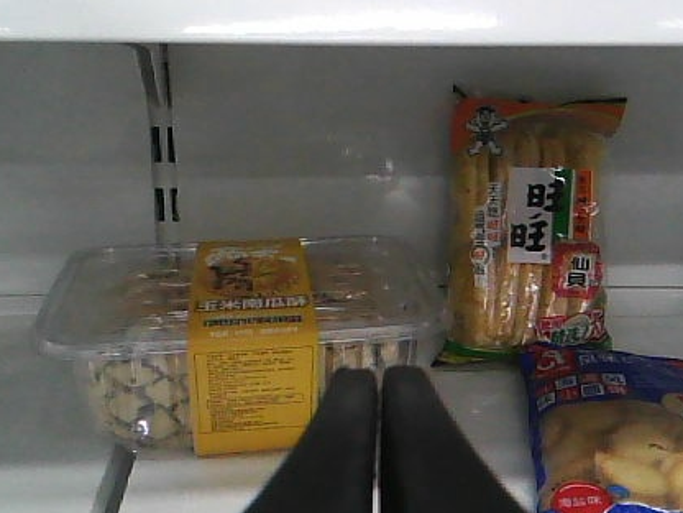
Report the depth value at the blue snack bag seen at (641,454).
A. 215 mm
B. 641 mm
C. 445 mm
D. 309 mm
C
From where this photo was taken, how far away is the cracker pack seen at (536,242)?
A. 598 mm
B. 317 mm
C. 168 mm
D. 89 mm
A
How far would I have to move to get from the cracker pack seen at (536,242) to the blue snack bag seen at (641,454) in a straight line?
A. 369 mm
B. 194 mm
B
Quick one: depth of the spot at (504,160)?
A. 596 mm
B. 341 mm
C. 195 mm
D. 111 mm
A
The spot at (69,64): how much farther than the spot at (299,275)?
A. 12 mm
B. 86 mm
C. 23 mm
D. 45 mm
B
